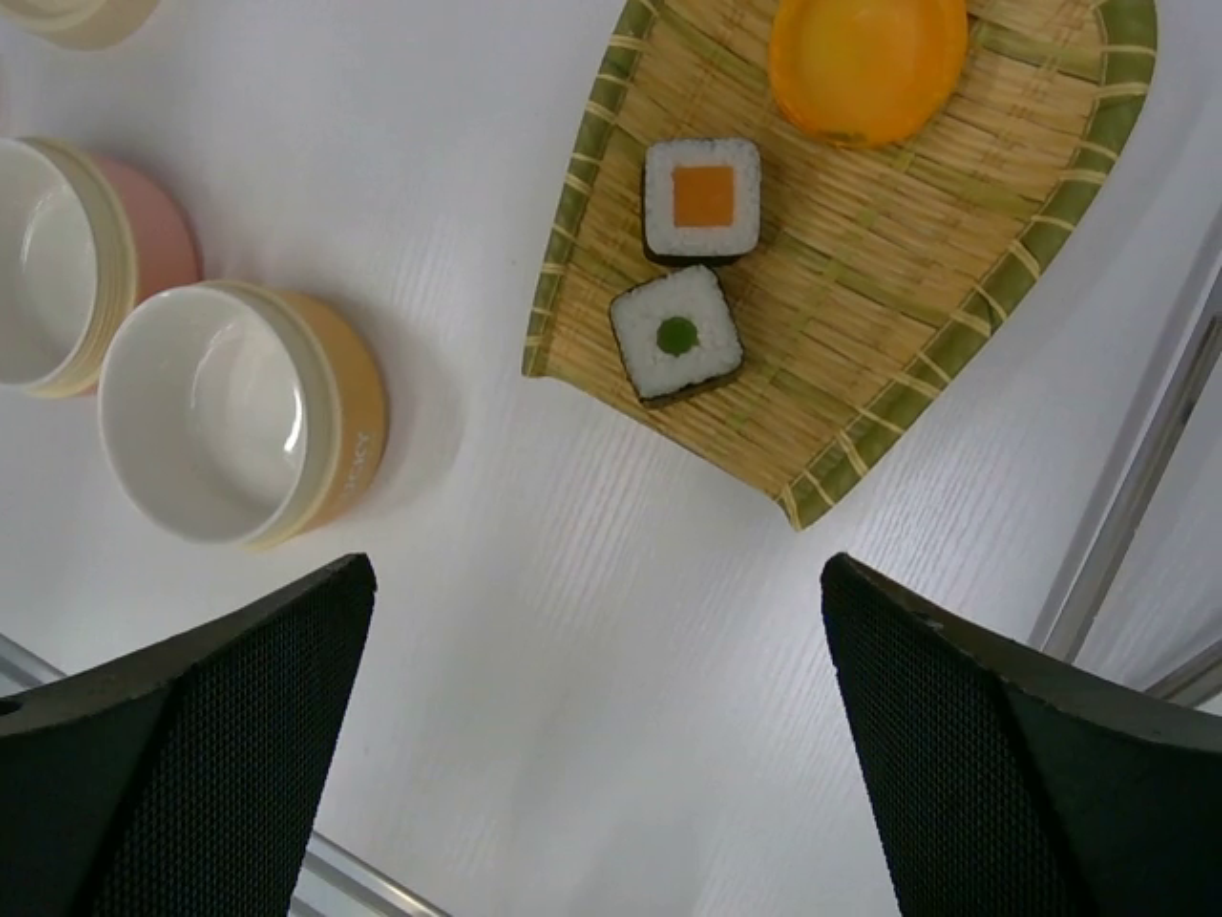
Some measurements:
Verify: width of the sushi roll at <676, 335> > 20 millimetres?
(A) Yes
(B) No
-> A
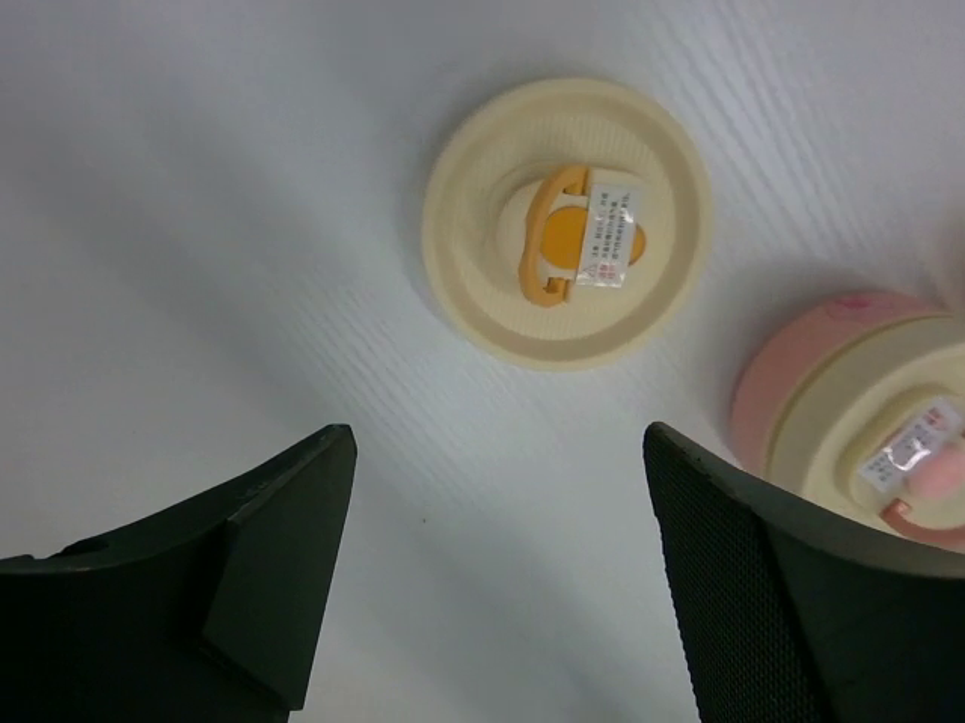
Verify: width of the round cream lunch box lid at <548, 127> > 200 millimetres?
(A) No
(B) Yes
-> A
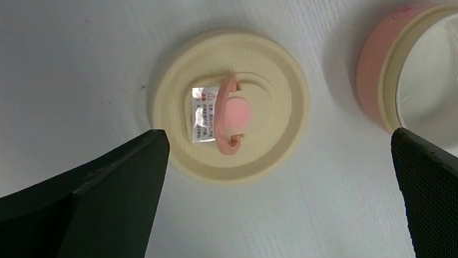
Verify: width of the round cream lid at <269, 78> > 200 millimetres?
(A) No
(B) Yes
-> A
